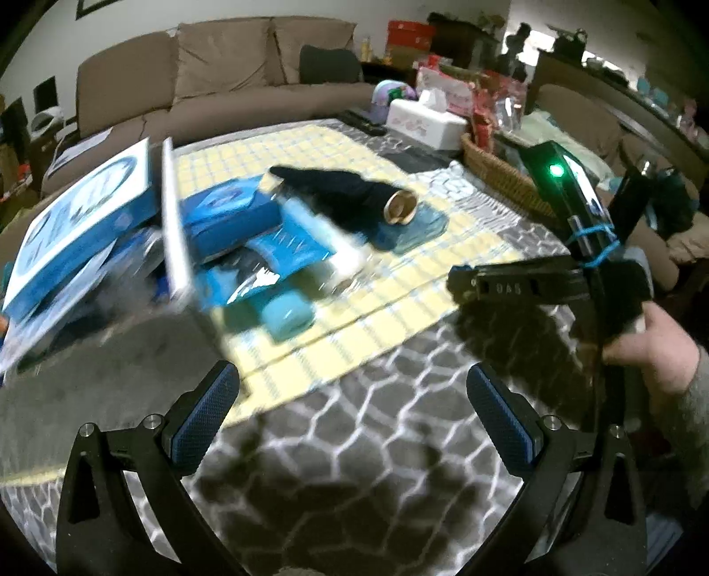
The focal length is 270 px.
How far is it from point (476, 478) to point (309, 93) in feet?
4.48

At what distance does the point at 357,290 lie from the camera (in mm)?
244

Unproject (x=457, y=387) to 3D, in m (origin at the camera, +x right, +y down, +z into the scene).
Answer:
(0.080, 0.078, 0.187)

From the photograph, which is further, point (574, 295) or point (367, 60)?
point (367, 60)

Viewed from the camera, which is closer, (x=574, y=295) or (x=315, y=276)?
(x=574, y=295)

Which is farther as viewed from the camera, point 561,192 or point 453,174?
point 453,174

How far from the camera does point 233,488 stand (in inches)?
4.85

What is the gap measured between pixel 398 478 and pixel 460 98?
666 mm

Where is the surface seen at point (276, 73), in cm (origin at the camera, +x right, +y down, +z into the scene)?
(-43.2, -121.5, 117.1)

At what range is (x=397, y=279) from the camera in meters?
0.26

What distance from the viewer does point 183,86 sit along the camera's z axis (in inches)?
35.71

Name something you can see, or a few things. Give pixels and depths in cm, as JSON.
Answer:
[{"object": "brown sofa", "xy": [221, 79], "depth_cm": 99.7}]

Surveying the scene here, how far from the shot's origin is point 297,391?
176mm

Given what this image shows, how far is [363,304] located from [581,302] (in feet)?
0.56

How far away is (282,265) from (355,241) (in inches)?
4.48

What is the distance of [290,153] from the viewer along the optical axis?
449 mm

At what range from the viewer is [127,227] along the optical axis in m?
0.14

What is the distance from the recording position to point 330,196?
28.0cm
